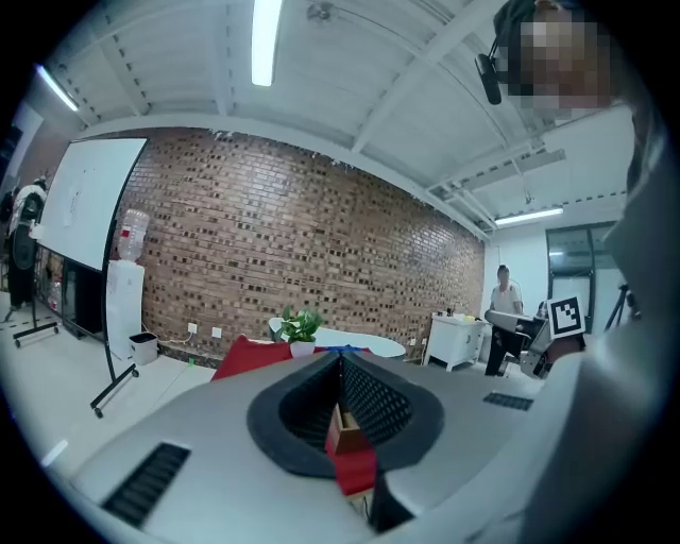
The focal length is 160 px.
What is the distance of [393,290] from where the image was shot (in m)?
2.166

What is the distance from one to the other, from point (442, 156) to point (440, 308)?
2.520 meters

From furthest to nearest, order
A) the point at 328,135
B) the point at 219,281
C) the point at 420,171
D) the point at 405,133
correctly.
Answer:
the point at 420,171 → the point at 328,135 → the point at 405,133 → the point at 219,281

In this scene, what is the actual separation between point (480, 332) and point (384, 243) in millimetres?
2506

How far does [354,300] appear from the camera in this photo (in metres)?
1.947

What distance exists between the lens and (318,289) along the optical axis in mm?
1785

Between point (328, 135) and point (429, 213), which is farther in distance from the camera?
point (429, 213)

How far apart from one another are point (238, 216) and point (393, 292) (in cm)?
212.4

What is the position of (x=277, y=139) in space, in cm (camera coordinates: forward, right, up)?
(161.7, -76.5, 162.2)

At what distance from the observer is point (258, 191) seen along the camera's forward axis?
156.2 cm

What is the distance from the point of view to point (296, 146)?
171.6cm

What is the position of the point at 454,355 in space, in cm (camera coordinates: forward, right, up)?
(199.0, 175.2, -131.1)

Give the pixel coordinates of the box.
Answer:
[343,434]

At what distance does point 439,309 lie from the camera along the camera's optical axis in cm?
254.7

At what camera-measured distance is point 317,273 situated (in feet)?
5.855

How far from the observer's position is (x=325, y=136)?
6.602 feet

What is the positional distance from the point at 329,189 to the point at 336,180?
0.177 metres

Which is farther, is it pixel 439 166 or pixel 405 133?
pixel 439 166
